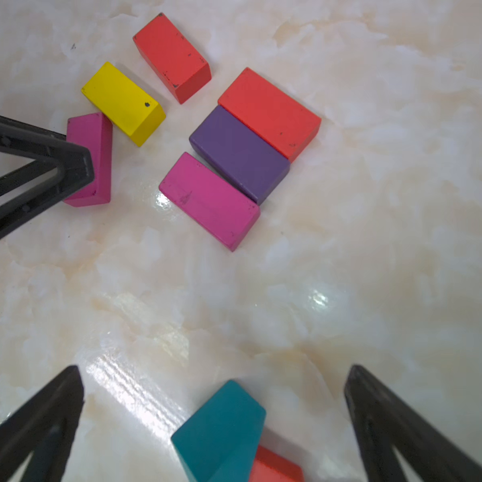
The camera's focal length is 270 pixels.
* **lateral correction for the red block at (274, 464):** Right: 2.9 centimeters
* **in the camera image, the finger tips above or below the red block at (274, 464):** Above
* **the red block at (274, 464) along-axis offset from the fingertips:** 0.7 centimeters
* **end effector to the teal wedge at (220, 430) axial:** 1.3 centimeters
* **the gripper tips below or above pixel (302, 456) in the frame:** Above
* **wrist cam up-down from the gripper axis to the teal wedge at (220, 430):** Down: 4.9 centimeters
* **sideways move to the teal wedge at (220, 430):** Right: 0.3 centimeters
